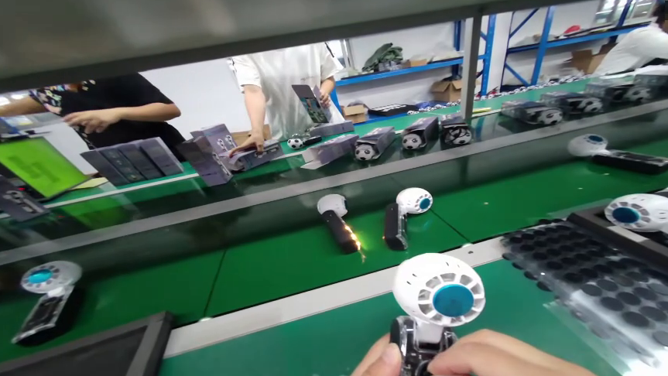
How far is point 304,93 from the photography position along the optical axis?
97.9 centimetres

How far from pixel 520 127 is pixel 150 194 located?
1578 mm

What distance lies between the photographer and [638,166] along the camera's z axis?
1.533ft

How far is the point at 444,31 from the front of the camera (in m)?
2.795

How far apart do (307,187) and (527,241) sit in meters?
0.877

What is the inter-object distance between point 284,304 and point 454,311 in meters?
0.239

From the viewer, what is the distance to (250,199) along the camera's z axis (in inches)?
37.84

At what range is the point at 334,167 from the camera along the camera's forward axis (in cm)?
90.5

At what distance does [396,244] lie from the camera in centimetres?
36.5

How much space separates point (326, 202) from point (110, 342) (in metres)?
0.381

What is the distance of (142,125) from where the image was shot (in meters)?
1.293

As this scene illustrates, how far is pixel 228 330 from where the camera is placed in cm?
29.2

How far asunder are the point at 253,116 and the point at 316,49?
49.2cm

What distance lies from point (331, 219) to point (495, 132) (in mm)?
4367

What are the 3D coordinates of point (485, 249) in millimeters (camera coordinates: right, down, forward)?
(220, 119, 337)

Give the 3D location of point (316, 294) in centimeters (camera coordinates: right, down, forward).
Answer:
(-2.3, 19.2, 32.5)

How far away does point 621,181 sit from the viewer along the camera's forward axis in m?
0.438

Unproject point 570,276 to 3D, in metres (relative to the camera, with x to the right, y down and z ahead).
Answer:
(0.273, 0.135, 0.261)
